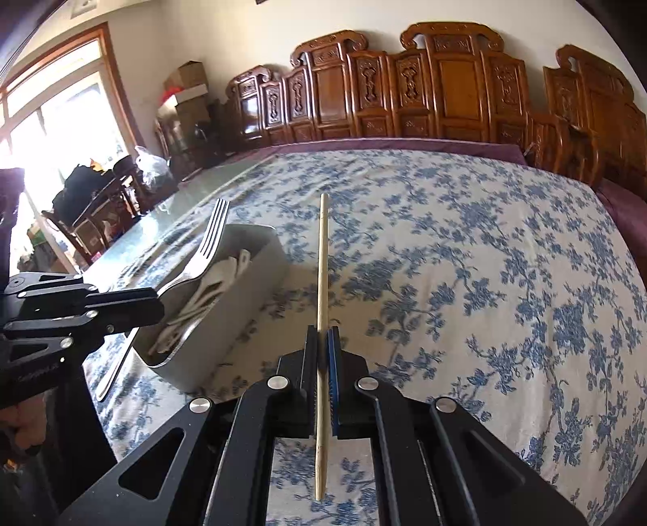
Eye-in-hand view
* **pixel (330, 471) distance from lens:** 5 inches
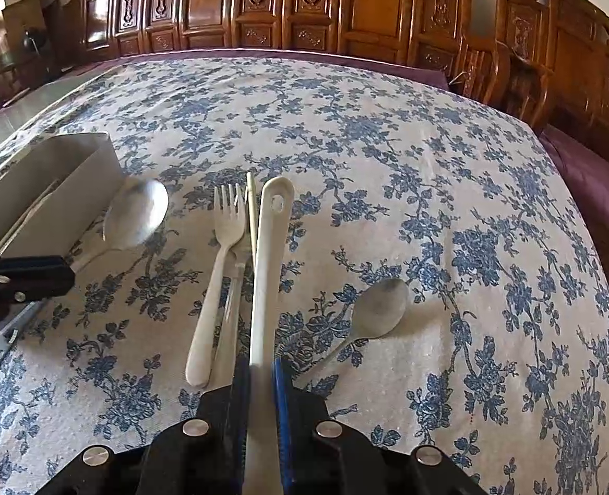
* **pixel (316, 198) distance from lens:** 11 inches
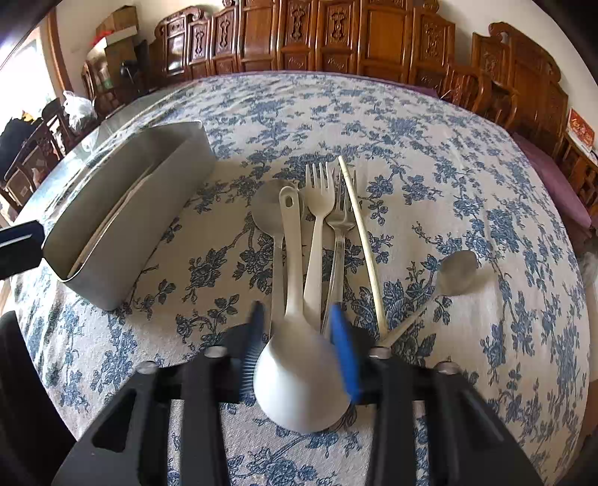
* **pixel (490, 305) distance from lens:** 5 inches
